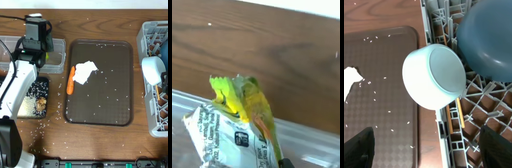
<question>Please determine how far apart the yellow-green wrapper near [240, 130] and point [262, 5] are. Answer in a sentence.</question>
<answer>A straight line from the yellow-green wrapper near [240, 130] to point [262, 5] would be 0.353 metres long.</answer>
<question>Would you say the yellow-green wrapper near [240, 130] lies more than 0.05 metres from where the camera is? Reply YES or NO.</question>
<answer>YES</answer>
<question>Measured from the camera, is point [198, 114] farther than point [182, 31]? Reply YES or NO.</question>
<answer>NO</answer>
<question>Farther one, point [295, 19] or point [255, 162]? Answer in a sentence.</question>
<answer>Looking at point [295, 19] and point [255, 162], the one further back is point [295, 19].</answer>
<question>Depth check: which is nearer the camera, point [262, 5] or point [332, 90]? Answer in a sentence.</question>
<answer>Measured from the camera, the closer of point [262, 5] and point [332, 90] is point [332, 90].</answer>
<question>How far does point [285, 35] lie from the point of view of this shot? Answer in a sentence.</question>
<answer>Along the camera's viewing axis, point [285, 35] is 0.356 metres out.</answer>
